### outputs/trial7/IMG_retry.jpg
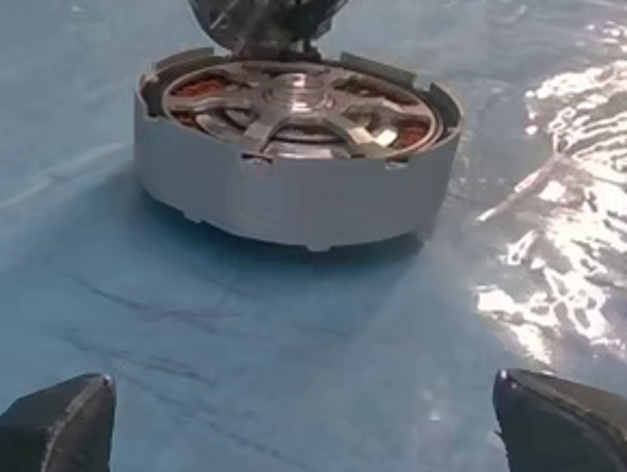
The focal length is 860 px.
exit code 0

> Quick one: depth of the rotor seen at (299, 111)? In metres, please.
0.231 metres.
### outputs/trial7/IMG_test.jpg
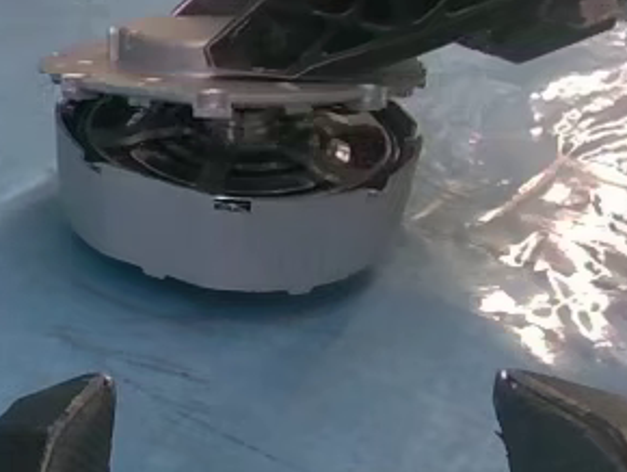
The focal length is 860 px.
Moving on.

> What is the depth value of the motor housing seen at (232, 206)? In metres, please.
0.183 metres.
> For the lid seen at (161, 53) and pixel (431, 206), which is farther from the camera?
Pixel (431, 206).
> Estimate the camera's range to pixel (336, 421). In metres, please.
0.176 metres.
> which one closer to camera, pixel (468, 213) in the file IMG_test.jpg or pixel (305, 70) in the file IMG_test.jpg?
Pixel (305, 70) in the file IMG_test.jpg.
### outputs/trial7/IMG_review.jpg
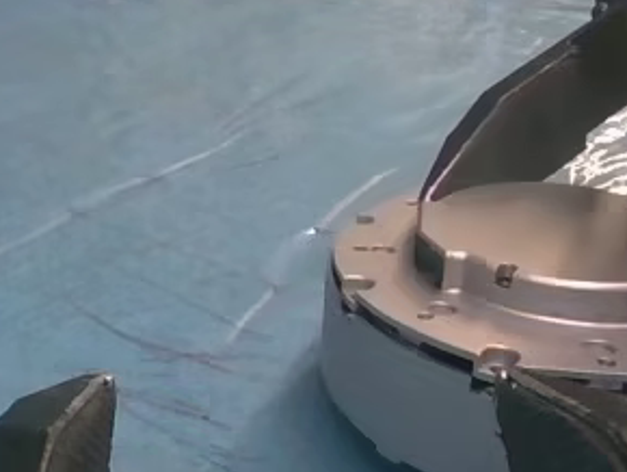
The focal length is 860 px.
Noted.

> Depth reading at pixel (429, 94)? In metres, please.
0.395 metres.
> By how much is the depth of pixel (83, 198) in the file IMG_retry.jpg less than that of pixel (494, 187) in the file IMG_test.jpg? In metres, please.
0.044 metres.
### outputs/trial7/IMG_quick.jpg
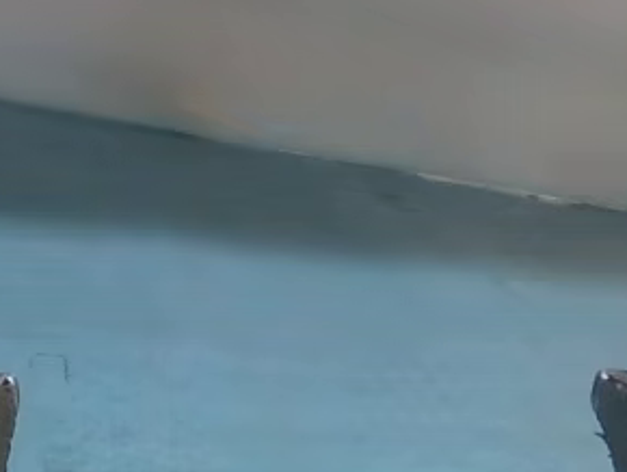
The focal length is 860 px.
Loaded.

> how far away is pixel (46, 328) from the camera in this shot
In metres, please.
0.341 metres.
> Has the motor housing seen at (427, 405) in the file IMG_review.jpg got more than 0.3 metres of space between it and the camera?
Nope.
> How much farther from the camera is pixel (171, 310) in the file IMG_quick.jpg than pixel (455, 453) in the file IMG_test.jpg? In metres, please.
0.212 metres.
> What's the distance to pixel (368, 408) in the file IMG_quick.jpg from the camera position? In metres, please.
0.354 metres.
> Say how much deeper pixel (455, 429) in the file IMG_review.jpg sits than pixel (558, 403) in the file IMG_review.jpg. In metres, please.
0.062 metres.
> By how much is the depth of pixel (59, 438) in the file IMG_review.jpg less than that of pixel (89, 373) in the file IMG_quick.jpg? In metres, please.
0.240 metres.
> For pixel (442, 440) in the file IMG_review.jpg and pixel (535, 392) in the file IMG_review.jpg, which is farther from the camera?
Pixel (442, 440) in the file IMG_review.jpg.
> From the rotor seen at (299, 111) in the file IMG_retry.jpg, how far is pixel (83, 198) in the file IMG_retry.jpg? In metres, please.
0.068 metres.
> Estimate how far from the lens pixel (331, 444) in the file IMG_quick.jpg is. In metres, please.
0.319 metres.
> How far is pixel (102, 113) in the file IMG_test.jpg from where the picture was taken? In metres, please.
0.197 metres.
